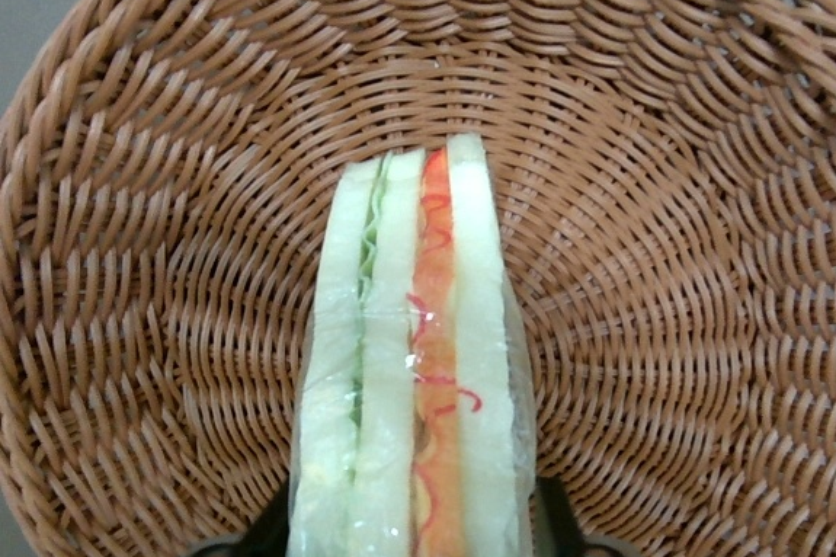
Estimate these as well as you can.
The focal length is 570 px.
> Tell me whether the sandwich at pixel (416, 400) is above or below the gripper axis in the wrist view, and how far. No need to be exact.
Looks like 0.04 meters up.
> Work out how far the sandwich at pixel (416, 400) is from the camera's viewpoint. No need to be exact.
Roughly 0.12 meters.
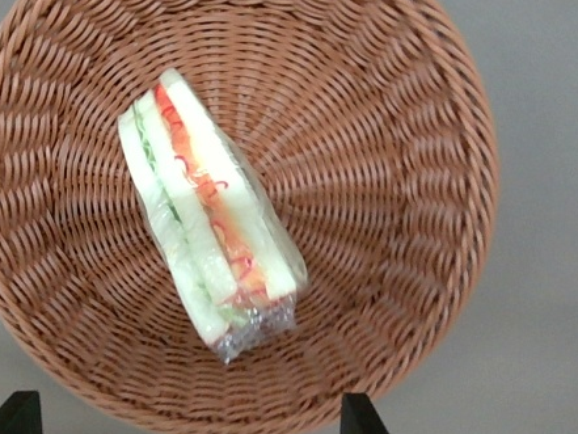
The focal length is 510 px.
> Tell me whether the sandwich is above or below the gripper axis in the wrist view, and how far. No need to be exact.
Looks like 0.05 meters up.
> Work out how far the sandwich is from the camera's viewpoint. No need to be exact.
Roughly 0.23 meters.
